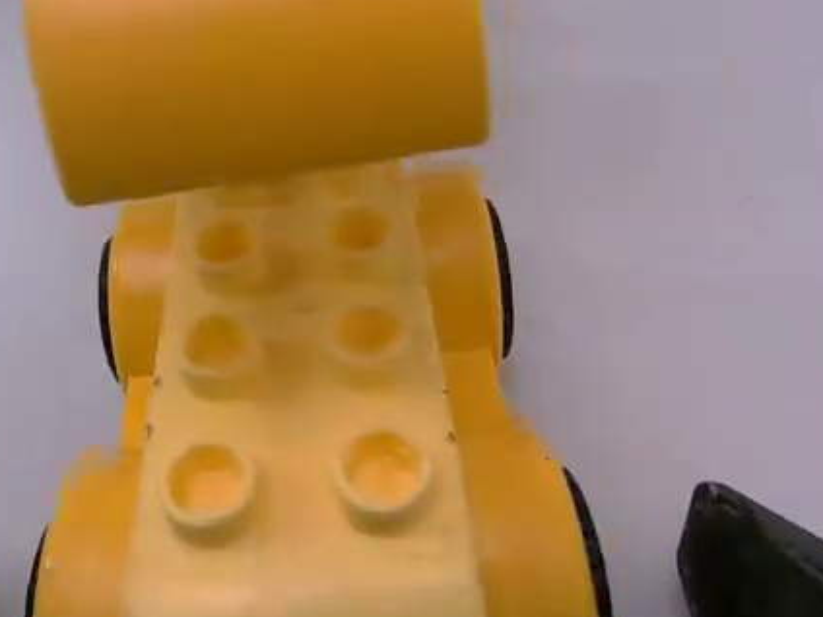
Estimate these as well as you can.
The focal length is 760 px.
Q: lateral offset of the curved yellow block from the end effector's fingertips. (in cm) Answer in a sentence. It comes to 0.6 cm to the left.
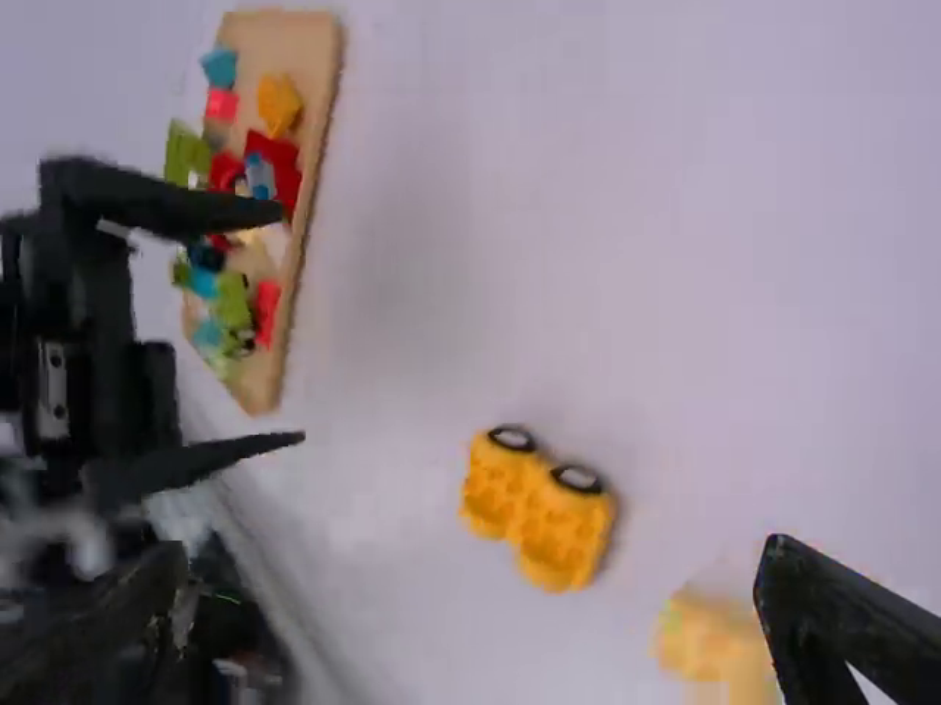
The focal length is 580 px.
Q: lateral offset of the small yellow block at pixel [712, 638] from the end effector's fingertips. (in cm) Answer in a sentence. It comes to 9.9 cm to the right.
